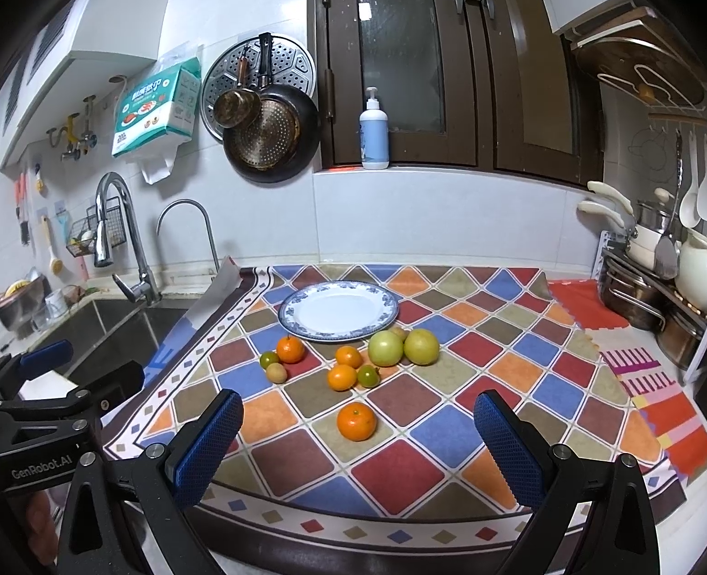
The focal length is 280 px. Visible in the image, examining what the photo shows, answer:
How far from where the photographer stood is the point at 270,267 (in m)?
0.646

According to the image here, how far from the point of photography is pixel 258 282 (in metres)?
0.660

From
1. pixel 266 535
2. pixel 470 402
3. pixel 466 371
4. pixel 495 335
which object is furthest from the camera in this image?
pixel 495 335

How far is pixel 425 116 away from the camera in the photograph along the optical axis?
1.821 feet

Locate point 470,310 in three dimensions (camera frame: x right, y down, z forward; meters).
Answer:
(0.221, 0.041, 0.501)

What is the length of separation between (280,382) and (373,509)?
20.8cm

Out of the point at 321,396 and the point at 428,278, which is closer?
the point at 321,396

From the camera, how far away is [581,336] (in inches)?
15.04

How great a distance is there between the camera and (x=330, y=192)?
0.585 metres

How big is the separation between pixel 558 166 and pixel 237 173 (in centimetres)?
79.2

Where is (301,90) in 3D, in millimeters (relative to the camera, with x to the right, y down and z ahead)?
(-111, -420, 484)

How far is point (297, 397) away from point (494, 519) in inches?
10.54

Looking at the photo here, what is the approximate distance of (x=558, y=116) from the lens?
1.555ft

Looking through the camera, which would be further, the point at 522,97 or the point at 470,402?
the point at 522,97

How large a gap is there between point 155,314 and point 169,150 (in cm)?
41.4

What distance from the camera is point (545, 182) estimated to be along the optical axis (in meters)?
0.532

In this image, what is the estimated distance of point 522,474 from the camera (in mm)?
60

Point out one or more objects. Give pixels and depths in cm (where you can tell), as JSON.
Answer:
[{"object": "white plate", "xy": [338, 310], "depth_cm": 52.1}, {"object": "small green citrus", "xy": [368, 376], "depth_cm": 33.2}, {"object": "counter", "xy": [632, 529]}, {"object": "small yellowish fruit", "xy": [277, 372], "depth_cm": 34.8}, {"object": "orange", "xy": [290, 349], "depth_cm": 38.2}]
